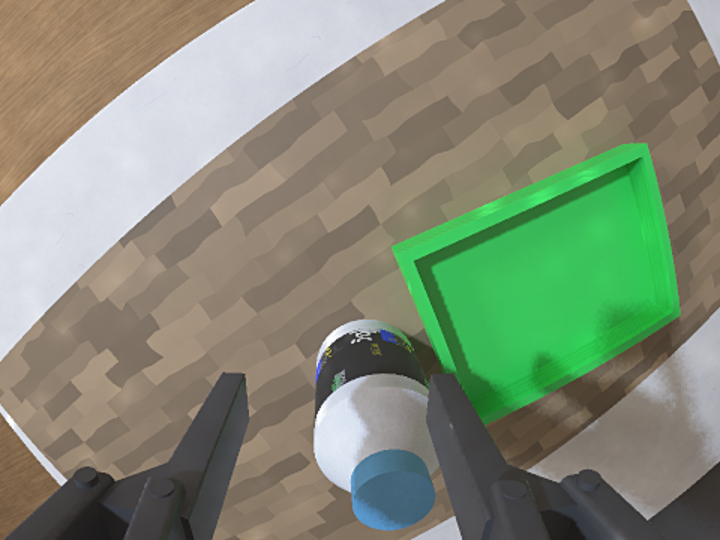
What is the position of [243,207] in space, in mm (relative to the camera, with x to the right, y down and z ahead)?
(-62, -34, 233)

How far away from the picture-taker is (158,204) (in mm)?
229

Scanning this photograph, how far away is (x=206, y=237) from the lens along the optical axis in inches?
9.23

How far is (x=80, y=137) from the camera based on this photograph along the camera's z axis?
21.5cm

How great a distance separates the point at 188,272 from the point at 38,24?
1002mm

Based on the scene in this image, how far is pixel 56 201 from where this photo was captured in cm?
22.2

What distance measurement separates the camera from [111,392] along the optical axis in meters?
0.251

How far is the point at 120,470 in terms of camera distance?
0.869 feet

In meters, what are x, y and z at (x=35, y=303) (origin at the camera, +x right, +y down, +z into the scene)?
(-0.210, 0.022, 0.234)

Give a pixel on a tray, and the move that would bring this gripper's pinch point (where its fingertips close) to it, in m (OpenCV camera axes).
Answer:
[545,279], offset (0.117, -0.028, 0.139)

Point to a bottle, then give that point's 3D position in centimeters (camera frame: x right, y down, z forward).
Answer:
(375,423), at (0.6, 5.8, 16.2)

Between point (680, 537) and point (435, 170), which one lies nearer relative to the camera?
point (435, 170)

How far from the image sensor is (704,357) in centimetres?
28.5

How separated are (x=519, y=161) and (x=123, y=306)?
24.7 cm

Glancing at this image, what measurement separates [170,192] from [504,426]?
25.6 cm

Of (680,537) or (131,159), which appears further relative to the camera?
(680,537)

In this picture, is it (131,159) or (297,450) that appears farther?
(297,450)

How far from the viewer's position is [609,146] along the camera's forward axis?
240mm

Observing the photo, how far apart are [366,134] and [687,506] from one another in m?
0.652
